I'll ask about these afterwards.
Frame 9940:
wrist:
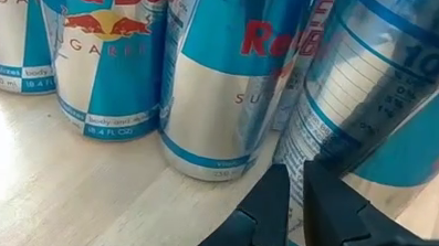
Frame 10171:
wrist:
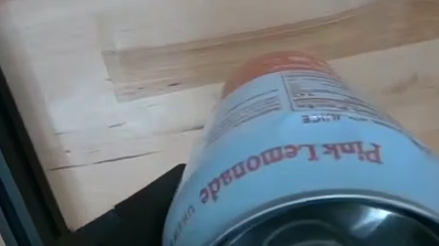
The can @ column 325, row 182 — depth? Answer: 5.6 cm
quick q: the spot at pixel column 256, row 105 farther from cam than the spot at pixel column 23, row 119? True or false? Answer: False
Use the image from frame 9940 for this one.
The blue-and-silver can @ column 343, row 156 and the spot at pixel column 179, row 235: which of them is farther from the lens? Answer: The spot at pixel column 179, row 235
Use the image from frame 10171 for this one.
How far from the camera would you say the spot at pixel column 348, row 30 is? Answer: 15.6 cm
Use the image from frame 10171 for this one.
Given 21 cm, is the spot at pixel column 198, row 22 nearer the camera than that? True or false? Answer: True
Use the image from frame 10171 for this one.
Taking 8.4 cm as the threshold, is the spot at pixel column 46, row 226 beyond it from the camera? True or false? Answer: True
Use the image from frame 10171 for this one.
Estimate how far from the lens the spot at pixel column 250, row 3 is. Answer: 15.8 cm
